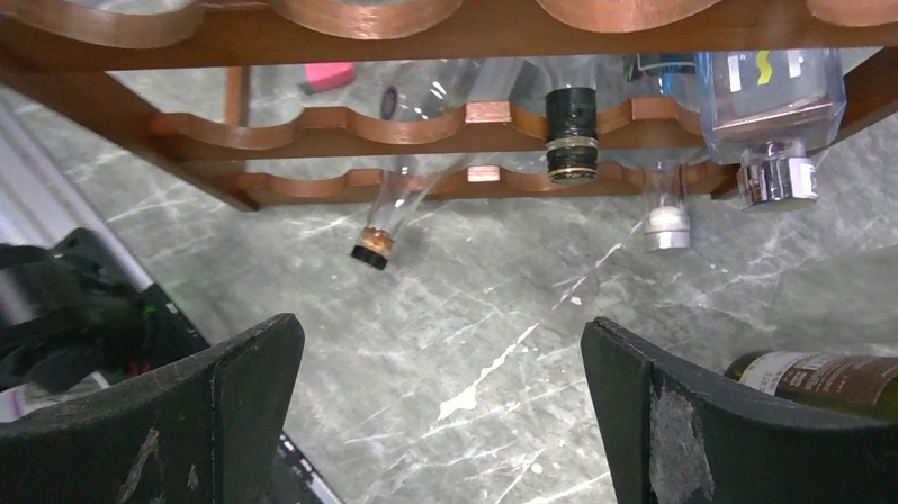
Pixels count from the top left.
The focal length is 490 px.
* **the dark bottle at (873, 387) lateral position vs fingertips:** Right 22.1 cm.
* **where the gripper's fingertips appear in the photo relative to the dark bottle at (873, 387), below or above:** Above.
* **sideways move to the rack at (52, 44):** Left 15.7 cm.
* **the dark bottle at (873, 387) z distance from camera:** 25.1 cm.
